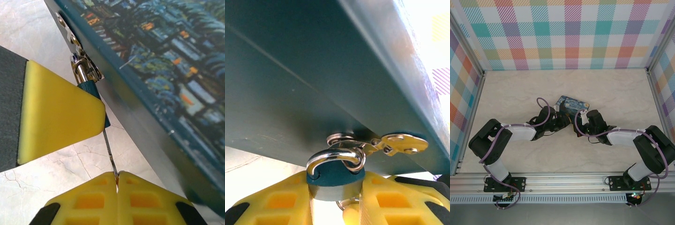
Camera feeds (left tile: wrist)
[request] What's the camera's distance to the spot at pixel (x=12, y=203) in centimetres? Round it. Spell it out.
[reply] nineteen centimetres
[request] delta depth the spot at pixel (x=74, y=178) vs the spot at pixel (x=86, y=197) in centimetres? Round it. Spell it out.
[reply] nine centimetres
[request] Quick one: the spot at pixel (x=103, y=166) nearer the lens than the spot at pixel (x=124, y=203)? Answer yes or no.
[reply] no
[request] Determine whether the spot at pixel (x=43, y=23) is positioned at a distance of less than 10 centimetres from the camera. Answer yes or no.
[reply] no
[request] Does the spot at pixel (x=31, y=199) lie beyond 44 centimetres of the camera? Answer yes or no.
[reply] no
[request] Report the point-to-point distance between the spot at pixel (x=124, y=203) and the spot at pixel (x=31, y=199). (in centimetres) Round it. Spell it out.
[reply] fifteen centimetres
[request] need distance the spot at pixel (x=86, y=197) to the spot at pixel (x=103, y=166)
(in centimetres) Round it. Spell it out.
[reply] nine centimetres
